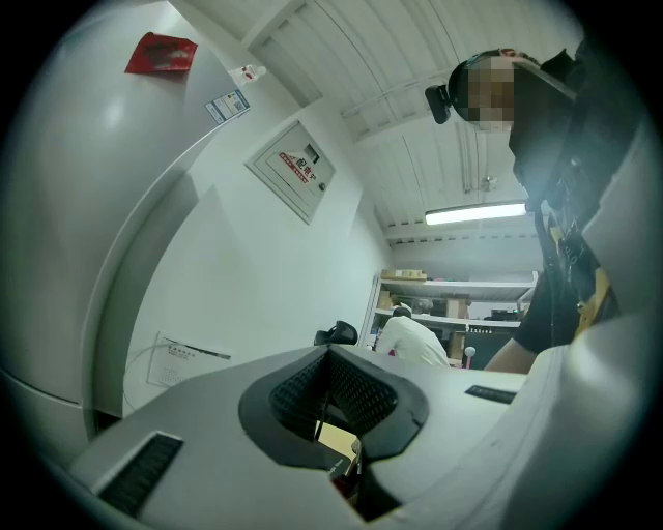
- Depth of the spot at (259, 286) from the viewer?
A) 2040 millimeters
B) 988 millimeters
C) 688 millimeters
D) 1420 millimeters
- C)
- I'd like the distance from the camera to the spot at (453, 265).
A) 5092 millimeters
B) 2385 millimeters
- B)
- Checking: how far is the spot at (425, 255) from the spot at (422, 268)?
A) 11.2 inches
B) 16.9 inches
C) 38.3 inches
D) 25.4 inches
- A)
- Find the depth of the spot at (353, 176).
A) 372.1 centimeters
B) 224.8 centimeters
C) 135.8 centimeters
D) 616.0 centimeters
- C)
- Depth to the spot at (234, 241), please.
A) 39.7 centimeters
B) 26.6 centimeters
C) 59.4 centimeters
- C)
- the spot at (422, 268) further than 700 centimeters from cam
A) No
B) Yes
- A)
